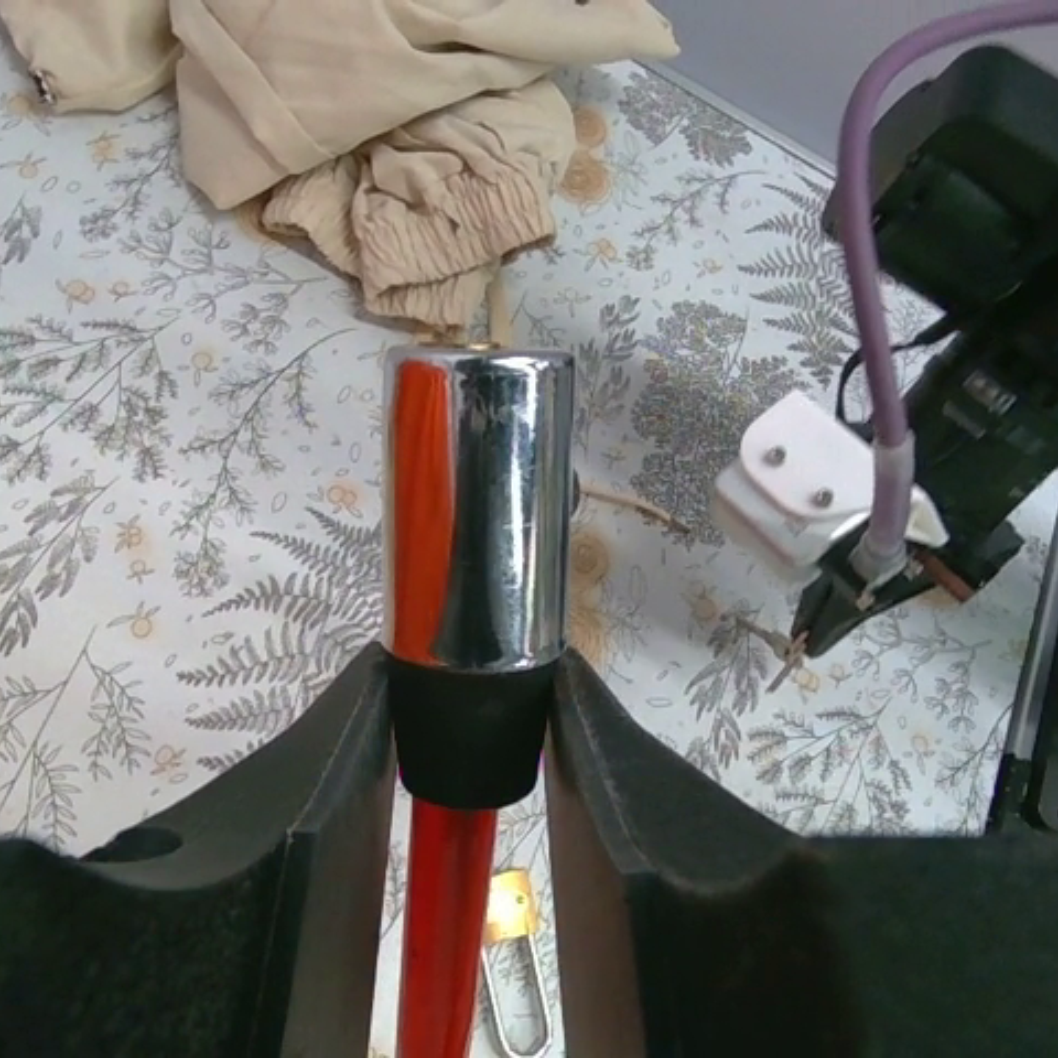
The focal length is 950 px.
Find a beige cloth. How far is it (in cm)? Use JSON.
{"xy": [422, 208], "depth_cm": 47.4}
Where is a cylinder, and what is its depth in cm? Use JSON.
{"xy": [479, 402], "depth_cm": 10.9}
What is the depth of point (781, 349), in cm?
54.9
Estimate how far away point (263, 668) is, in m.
0.412
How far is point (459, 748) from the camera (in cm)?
12.4
